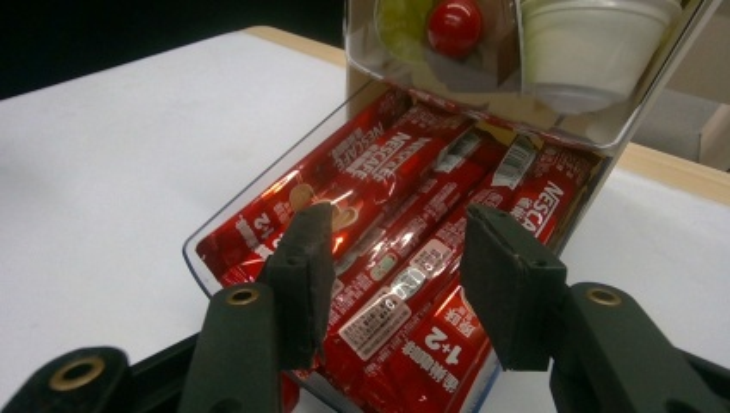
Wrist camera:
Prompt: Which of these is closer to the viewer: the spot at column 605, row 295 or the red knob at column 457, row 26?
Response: the spot at column 605, row 295

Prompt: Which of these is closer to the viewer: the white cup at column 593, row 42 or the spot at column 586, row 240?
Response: the white cup at column 593, row 42

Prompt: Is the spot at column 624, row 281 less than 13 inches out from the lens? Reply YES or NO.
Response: YES

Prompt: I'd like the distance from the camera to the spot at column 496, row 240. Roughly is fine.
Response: 8 centimeters

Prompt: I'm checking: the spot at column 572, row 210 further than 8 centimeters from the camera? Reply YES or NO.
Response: YES

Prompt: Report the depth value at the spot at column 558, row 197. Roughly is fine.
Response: 16 centimeters

